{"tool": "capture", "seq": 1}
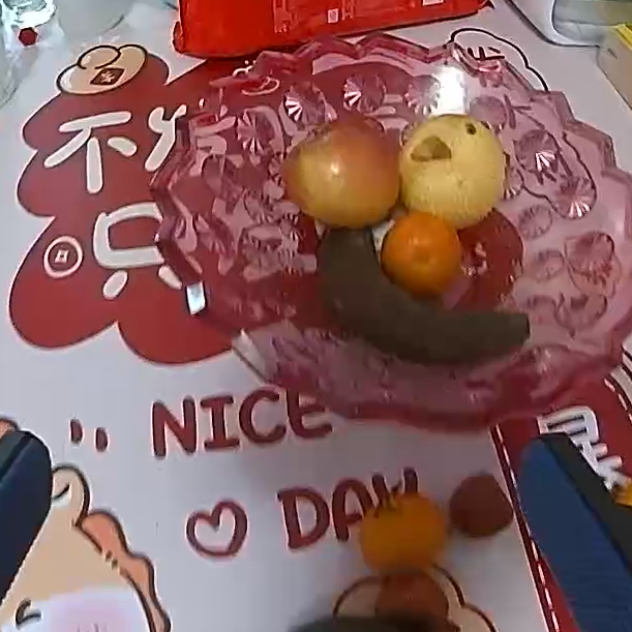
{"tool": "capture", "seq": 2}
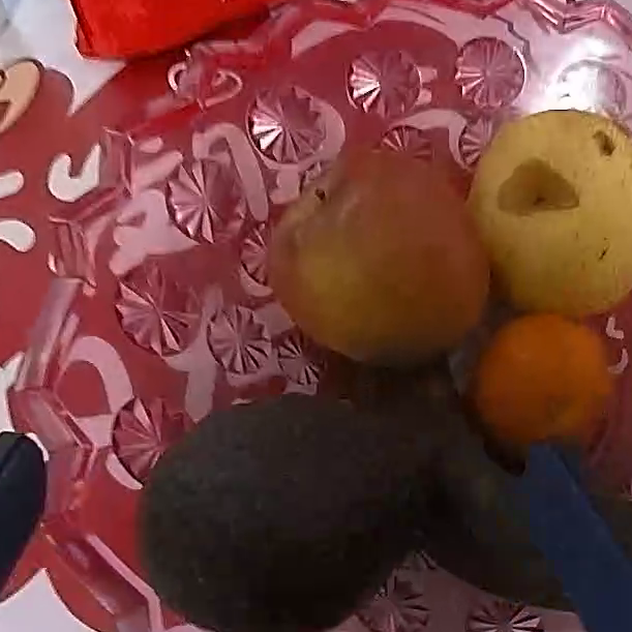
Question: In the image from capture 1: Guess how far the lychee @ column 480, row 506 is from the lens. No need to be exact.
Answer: 29 cm from the camera.

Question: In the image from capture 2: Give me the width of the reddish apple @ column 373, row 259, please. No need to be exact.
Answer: Looks like 7 cm.

